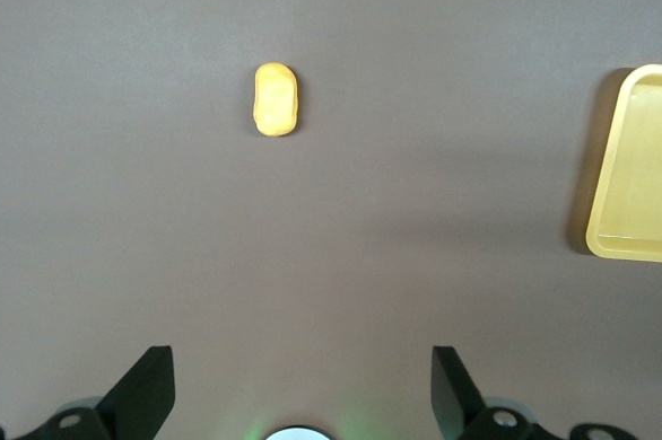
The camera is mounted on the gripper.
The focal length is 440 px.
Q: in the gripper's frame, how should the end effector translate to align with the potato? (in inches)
2.3 in to the left, 6.6 in up
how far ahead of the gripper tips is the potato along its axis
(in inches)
about 15.5 in
